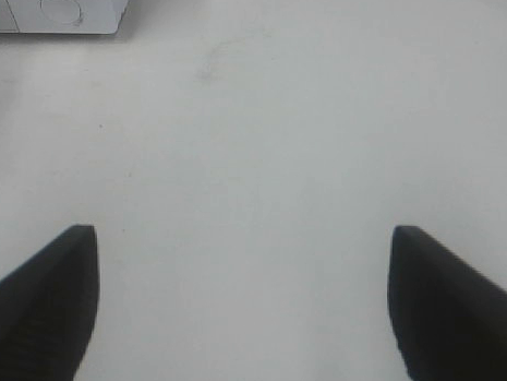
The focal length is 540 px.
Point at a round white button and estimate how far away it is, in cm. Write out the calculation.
Pixel: (60, 8)
Endpoints: (41, 8), (80, 8)
Size in pixels = 80 - 41 = 39 px
Real size ~ 3.4 cm
Depth = focal length * real size / size in pixels = 540 * 3.4 / 39 = 47.1 cm
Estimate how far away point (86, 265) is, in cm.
10.7
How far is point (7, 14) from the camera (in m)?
0.501
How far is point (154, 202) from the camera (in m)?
0.409
